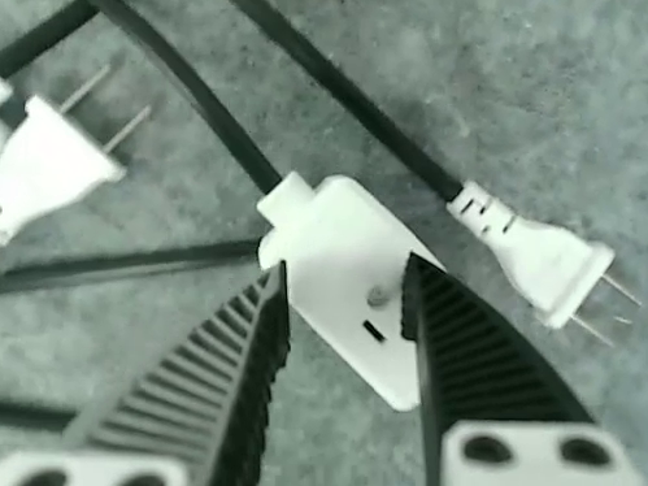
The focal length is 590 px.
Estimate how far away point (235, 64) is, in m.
0.14
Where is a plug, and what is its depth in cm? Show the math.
Position in the image: (551, 265)
Edge pixels: (524, 297), (557, 226)
Apparent span = √((557 - 524)² + (297 - 226)²) = 78 px
True span ≈ 1.9 cm
Distance = focal length · true span / apparent span = 590 · 1.9 / 78 = 14.4 cm
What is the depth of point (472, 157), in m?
0.15
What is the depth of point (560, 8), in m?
0.15
